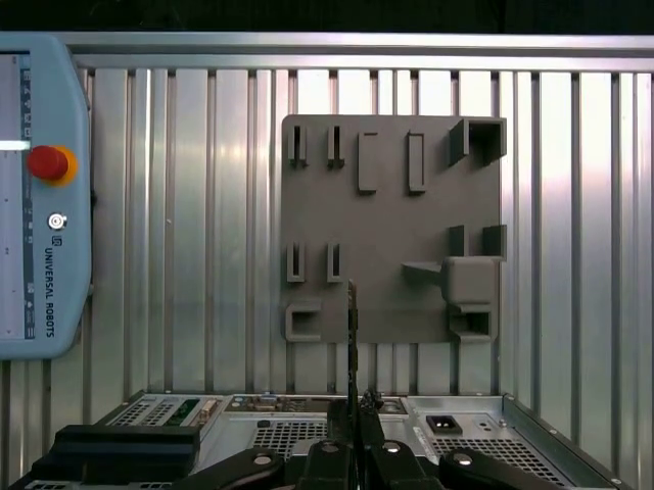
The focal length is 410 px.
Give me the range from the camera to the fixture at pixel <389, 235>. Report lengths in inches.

15 in

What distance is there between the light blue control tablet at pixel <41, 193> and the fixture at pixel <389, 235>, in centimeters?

32 cm

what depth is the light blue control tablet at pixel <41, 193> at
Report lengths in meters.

0.36 m

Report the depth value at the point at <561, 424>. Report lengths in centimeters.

39 cm

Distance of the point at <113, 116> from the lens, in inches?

15 in

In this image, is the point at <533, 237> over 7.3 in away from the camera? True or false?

True

